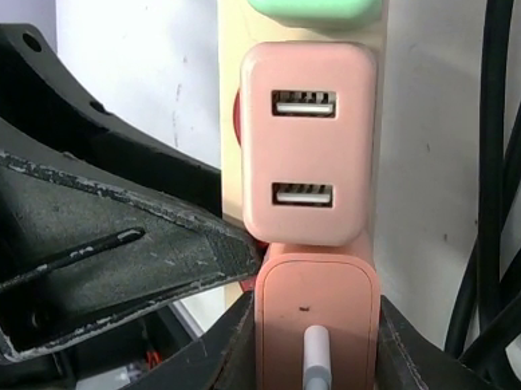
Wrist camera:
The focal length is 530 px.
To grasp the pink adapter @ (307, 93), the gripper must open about 27 mm.
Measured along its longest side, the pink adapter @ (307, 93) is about 41 mm.
